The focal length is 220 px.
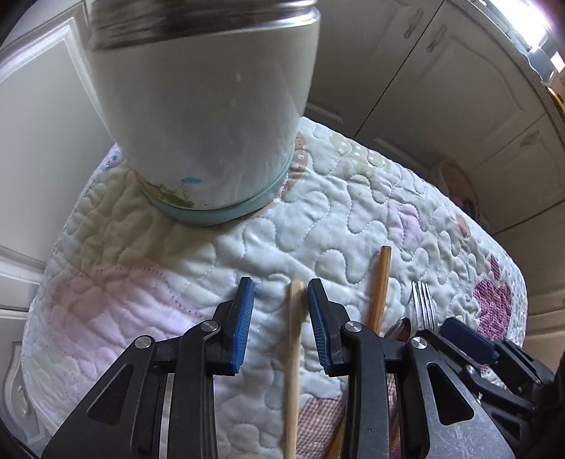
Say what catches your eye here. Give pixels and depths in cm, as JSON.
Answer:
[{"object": "darker chopstick", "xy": [380, 285], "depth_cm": 13.4}, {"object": "pale chopstick", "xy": [294, 342], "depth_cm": 11.7}, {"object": "jar", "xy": [206, 105], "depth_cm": 5.5}]

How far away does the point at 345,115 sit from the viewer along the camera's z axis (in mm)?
699

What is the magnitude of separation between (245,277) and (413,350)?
9.2cm

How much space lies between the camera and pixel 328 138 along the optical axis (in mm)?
171

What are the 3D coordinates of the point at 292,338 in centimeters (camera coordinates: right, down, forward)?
(0.6, 6.3, 11.8)

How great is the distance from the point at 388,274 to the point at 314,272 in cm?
5.2

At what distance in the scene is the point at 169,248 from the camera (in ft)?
0.400

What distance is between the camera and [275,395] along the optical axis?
0.105 meters

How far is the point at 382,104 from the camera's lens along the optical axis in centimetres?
59.0

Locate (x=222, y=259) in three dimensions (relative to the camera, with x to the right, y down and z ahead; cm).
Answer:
(-3.5, 1.8, 12.6)

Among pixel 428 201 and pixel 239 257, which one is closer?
pixel 239 257

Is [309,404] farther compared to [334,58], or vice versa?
[334,58]

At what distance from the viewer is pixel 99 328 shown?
0.310ft

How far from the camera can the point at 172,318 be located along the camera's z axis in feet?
0.358

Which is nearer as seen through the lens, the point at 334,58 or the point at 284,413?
the point at 284,413

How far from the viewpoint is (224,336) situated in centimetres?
7.6

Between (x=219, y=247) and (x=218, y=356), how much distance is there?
0.072 m
